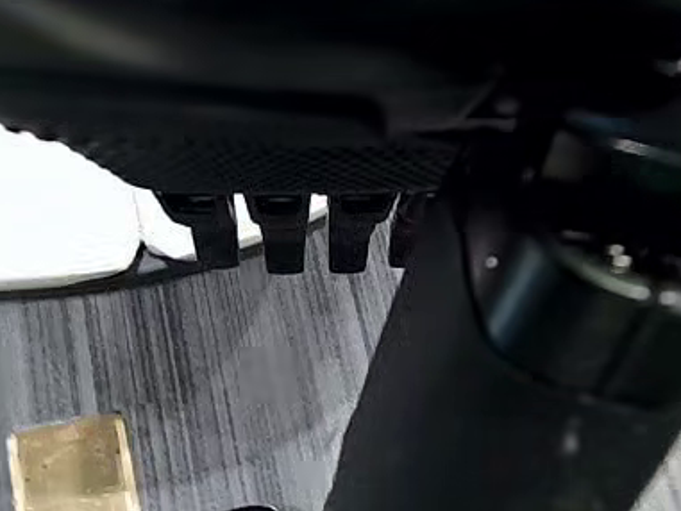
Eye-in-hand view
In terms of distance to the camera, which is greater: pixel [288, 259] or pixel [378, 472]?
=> Pixel [288, 259]
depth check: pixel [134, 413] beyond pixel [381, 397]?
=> Yes
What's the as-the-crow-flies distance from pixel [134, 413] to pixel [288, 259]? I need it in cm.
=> 51 cm
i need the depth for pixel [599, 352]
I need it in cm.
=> 5 cm
